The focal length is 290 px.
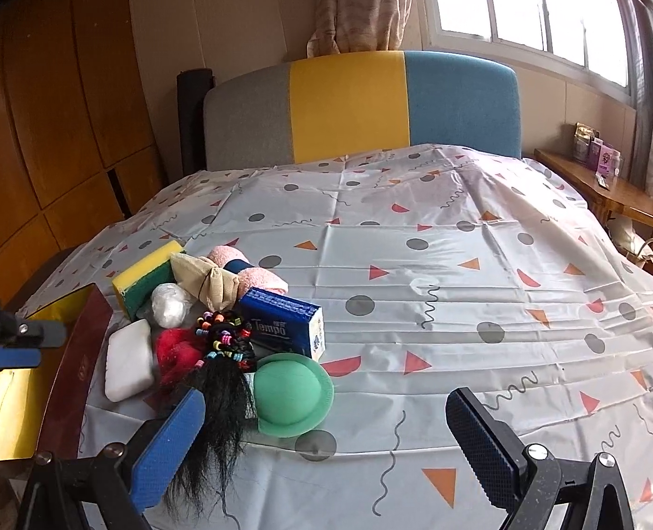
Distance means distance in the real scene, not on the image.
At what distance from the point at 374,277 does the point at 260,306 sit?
0.149 metres

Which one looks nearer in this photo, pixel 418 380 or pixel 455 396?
pixel 455 396

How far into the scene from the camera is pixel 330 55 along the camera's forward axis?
0.802m

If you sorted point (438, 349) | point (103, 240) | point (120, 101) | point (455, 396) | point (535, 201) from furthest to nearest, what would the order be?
1. point (120, 101)
2. point (103, 240)
3. point (535, 201)
4. point (438, 349)
5. point (455, 396)

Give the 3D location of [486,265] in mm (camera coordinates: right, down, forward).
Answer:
(204, -4, 331)

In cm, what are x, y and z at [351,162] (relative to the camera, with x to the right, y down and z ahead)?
(7.1, -29.7, 79.9)

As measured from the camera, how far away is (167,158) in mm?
1340

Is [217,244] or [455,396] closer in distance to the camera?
[455,396]

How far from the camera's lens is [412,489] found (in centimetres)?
14.4

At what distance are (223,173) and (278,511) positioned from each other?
2.773ft

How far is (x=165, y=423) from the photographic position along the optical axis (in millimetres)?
71

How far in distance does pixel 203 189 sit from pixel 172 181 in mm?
920

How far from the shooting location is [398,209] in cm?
48.9

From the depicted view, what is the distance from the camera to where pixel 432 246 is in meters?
0.377

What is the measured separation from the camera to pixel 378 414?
19.8 centimetres

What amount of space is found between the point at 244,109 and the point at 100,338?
2.945ft

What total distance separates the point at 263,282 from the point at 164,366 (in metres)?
0.128

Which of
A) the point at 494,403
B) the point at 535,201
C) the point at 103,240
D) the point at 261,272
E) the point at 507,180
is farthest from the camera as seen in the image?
the point at 103,240

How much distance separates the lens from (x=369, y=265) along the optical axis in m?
0.355

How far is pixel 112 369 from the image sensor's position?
0.224 metres

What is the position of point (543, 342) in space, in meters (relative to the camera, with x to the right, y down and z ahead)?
(0.222, 0.070, 0.226)

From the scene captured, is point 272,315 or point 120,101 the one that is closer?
point 272,315

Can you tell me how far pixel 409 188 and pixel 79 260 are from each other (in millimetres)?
813
